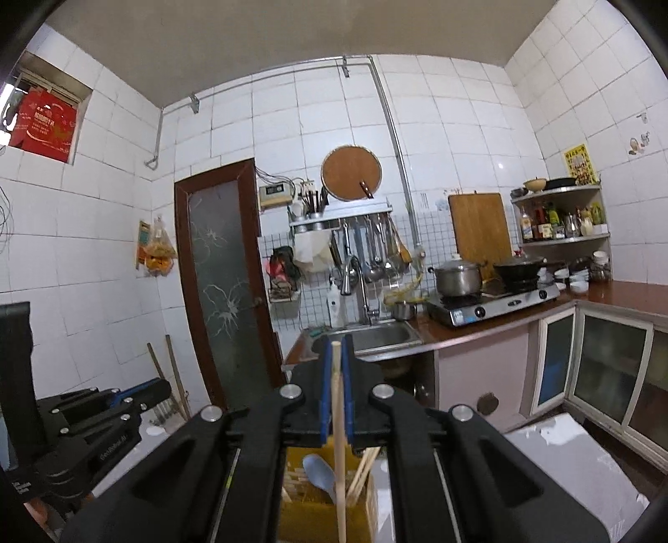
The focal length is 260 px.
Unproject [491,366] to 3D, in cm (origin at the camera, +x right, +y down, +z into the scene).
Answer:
(74.4, 43.6, 100.0)

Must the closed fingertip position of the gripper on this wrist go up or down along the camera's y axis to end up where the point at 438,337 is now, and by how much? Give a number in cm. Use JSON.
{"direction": "down", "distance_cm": 22.6}

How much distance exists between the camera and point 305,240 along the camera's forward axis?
1.36 metres

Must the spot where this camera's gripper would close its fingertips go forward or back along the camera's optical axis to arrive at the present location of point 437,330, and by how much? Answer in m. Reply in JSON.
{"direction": "forward", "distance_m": 0.953}

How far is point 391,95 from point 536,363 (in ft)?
6.23

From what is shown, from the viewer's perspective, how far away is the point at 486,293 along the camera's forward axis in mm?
1171

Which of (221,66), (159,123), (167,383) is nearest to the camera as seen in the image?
(167,383)

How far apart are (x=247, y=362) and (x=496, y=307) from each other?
59.83 inches

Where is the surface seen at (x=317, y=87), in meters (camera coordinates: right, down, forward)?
(-0.125, -1.330, 1.482)

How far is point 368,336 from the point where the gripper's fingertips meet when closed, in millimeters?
1117

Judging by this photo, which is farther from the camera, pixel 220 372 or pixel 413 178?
pixel 220 372

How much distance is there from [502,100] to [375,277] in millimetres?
1891

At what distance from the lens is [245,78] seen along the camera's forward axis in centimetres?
148.6

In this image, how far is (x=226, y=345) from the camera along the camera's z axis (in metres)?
1.60

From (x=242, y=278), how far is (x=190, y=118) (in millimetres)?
1371

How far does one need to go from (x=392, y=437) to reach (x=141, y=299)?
6.125ft

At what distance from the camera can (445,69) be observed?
1450mm

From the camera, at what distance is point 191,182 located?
154.2 centimetres

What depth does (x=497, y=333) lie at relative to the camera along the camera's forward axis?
0.99 metres

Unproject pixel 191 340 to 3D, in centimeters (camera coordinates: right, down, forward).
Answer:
(-101.7, 47.0, 159.1)

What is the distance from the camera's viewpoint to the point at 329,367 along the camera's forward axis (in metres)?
0.10

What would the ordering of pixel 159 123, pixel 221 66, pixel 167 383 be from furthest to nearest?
pixel 159 123 > pixel 221 66 > pixel 167 383

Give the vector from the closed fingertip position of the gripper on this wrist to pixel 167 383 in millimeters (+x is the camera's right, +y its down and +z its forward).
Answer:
(-147, 58, 45)

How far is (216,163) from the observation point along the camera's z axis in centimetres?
152.8

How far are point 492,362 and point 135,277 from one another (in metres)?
2.14

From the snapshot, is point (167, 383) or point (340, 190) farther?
point (340, 190)
